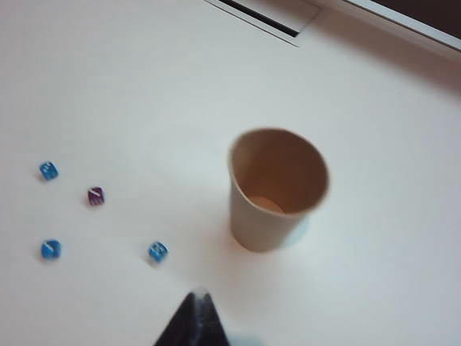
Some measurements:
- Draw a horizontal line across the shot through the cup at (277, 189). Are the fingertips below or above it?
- below
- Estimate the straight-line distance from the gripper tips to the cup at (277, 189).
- 23.9 centimeters
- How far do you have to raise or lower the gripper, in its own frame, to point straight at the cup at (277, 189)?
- 12.0 centimeters down
